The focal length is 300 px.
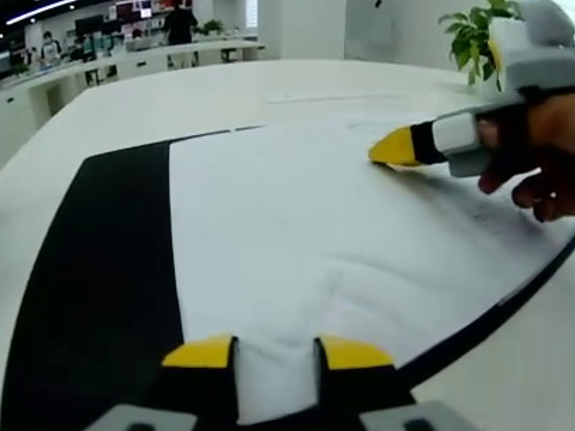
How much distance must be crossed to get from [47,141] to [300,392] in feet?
1.650

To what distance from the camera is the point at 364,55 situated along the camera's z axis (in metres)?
3.165

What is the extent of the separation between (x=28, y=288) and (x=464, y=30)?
106.1cm

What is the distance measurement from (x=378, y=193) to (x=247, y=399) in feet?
0.551

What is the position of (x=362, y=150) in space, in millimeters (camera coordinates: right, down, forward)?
(74, -64, 279)

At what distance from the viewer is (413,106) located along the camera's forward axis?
18.92 inches

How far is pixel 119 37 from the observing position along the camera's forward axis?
3556mm

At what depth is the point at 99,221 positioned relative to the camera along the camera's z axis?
193 mm

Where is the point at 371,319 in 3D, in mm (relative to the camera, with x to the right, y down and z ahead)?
(40, 49, 131)

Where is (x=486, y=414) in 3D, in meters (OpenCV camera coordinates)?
(0.089, 0.089, 0.086)

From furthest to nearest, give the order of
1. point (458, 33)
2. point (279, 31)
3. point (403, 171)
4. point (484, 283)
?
point (279, 31) → point (458, 33) → point (403, 171) → point (484, 283)

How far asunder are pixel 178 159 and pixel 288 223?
5.80 inches

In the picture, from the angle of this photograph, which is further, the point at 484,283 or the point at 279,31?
the point at 279,31

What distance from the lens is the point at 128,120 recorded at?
402 millimetres

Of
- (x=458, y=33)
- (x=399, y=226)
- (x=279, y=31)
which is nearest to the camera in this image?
(x=399, y=226)

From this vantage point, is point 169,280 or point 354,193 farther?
point 354,193

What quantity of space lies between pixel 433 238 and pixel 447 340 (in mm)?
71

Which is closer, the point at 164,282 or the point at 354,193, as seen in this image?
the point at 164,282

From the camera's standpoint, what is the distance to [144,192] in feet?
0.744

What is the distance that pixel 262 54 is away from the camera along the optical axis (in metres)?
2.764

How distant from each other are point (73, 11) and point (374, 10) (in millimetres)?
6155

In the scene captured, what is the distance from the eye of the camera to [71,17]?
13.364ft

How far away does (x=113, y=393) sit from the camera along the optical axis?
0.313ft
